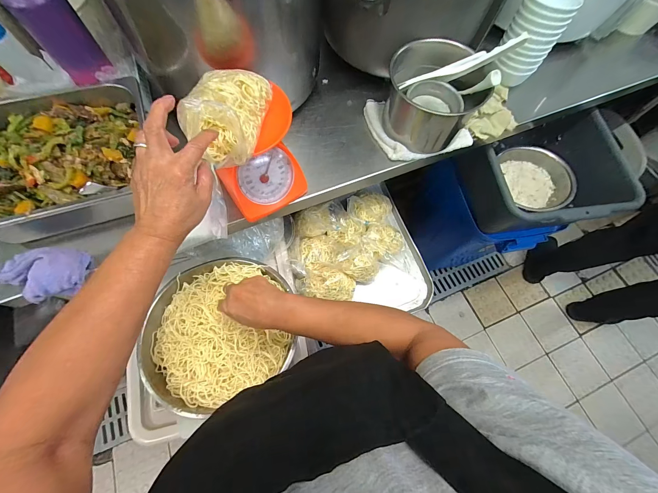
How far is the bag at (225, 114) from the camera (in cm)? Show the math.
Edge pixels: (224, 70), (224, 167)
True span ≈ 13.7 cm
Apparent span = 167 - 70 = 97 px
Focal length ≈ 280 px
Distance from the camera = focal length · true span / apparent span = 280 · 13.7 / 97 = 39.5 cm
